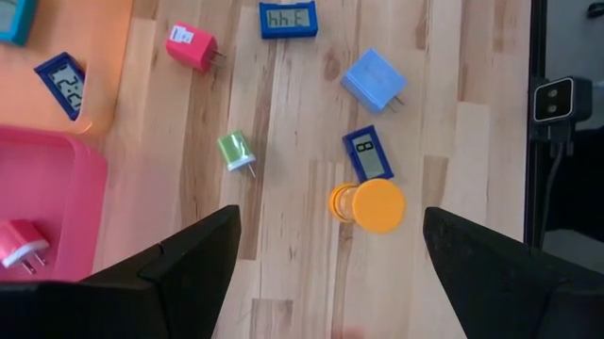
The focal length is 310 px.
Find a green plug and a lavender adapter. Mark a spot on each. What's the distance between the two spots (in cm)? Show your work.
Green plug: pixel (232, 150), depth ≈ 30.2 cm
Lavender adapter: pixel (374, 79), depth ≈ 32.6 cm
Gap across the image ≈ 16.5 cm
Depth gap = 32.6 - 30.2 = 2.4 cm
Distance = sqrt(gap across the image^2 + depth gap^2) = sqrt(16.5^2 + 2.4^2) = 16.7 cm
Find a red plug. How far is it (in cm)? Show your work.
Location: (192, 47)
Edges: (185, 65), (202, 29)
Span in pixels = sqrt((202 - 185)^2 + (65 - 29)^2) = 40 px
Actual span ≈ 4.0 cm
Depth = focal length * actual span / span in pixels = 310 * 4.0 / 40 = 31.0 cm
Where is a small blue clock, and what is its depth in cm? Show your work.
Location: (369, 154)
Edges: (352, 162), (383, 150)
Span in pixels = sqrt((383 - 352)^2 + (162 - 150)^2) = 33 px
Actual span ≈ 3.6 cm
Depth = focal length * actual span / span in pixels = 310 * 3.6 / 33 = 33.8 cm
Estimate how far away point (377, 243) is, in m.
0.343
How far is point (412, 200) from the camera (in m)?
0.351
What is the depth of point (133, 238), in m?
0.313
